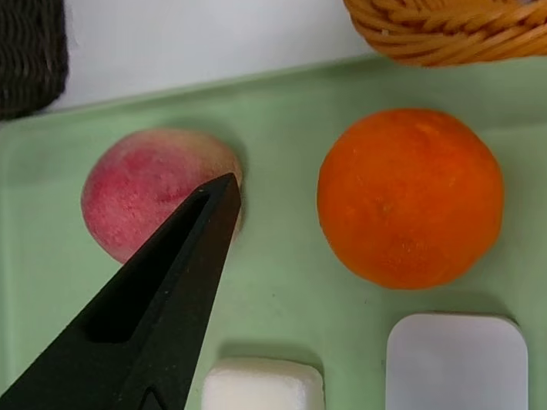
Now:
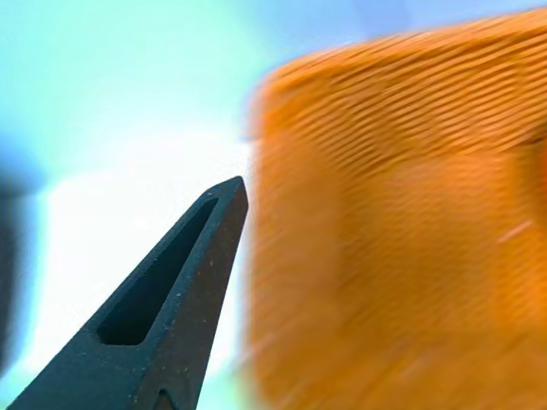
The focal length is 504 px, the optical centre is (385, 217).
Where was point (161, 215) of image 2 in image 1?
out of view
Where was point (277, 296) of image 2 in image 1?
out of view
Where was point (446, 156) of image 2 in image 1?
out of view
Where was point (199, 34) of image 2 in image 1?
out of view
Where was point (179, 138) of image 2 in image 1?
out of view
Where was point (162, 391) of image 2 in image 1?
on the gripper
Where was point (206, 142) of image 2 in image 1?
out of view
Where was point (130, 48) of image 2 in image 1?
out of view
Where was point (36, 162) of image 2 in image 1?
out of view
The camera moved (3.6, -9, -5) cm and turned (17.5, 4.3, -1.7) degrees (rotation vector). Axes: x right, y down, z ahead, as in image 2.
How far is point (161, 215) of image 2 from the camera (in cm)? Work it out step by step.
Match in image 1: out of view, so can't triangulate
Depth by eye ≈ 39.7 cm
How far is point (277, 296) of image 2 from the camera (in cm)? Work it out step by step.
Match in image 1: out of view, so can't triangulate
Depth by eye ≈ 24.8 cm
